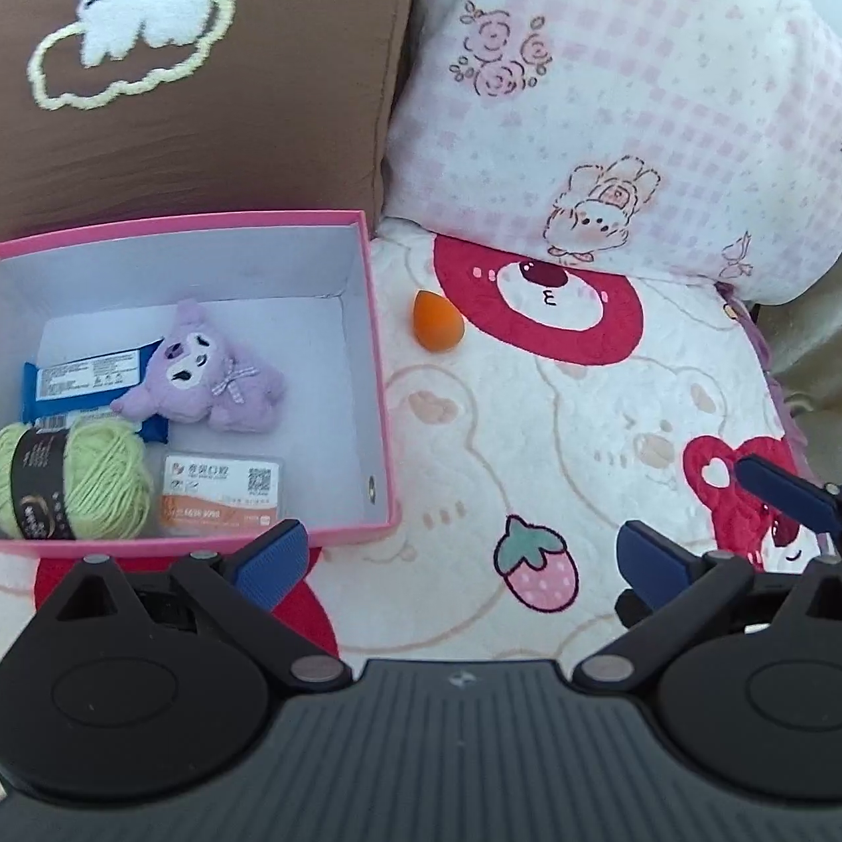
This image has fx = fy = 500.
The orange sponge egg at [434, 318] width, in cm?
It's about 4 cm across.
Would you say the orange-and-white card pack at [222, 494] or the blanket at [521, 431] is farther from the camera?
The blanket, I'd say.
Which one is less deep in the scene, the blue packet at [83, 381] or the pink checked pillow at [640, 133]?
That's the blue packet.
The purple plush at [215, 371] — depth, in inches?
About 12 in.
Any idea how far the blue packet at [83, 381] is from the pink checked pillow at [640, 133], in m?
Best guess: 0.50 m.
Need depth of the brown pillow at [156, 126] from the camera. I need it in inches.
10 in, roughly.
